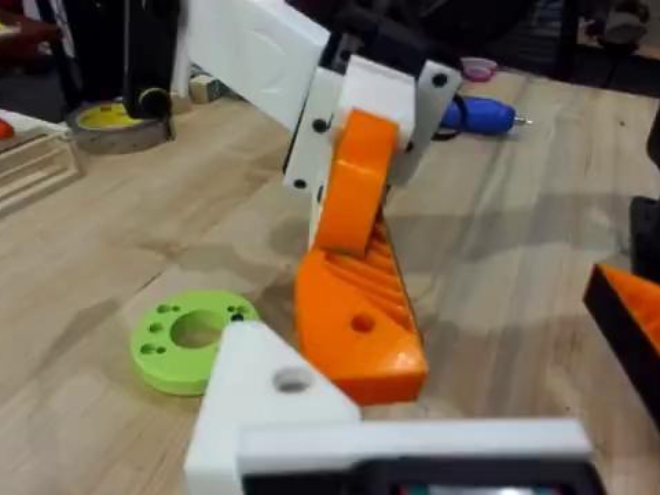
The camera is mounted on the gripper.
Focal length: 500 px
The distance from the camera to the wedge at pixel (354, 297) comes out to 16.8 cm.
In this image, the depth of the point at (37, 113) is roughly 271.8 cm.
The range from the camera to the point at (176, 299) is 38.2 cm.
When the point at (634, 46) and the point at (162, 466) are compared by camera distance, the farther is the point at (634, 46).
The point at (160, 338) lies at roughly 35.0 cm from the camera.
